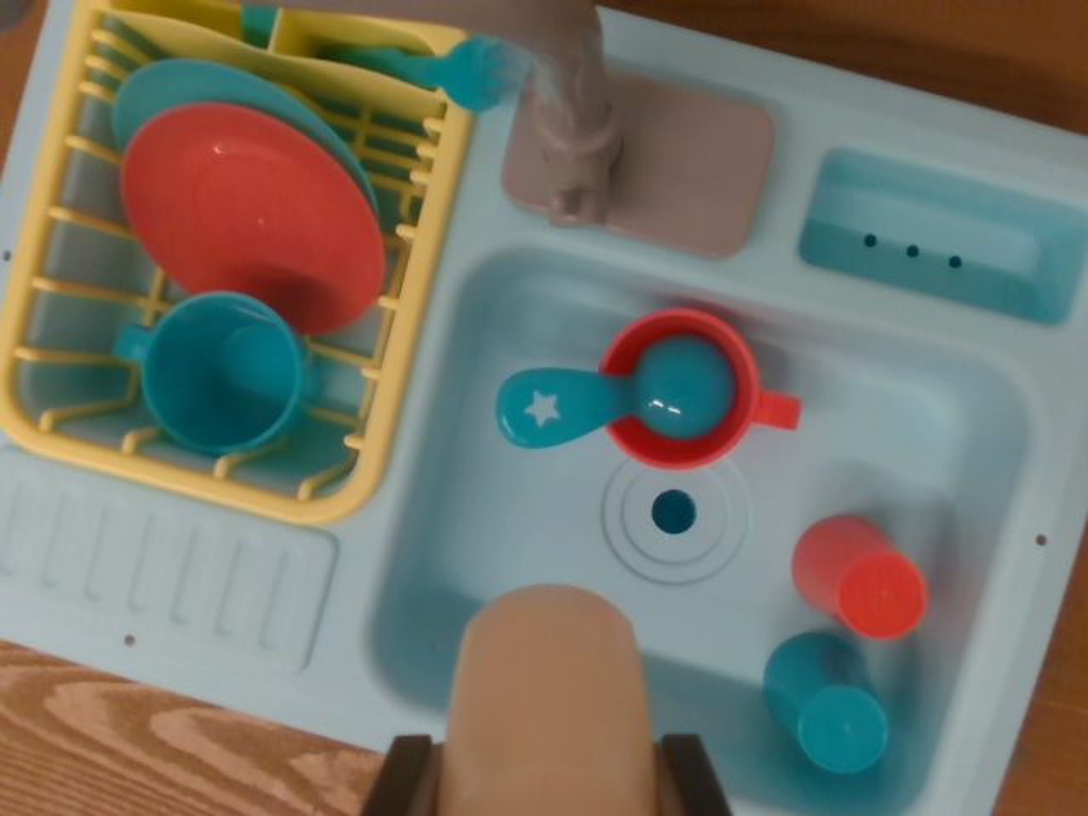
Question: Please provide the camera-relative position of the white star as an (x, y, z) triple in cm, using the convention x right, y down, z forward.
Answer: [-0.3, -0.4, 36.1]

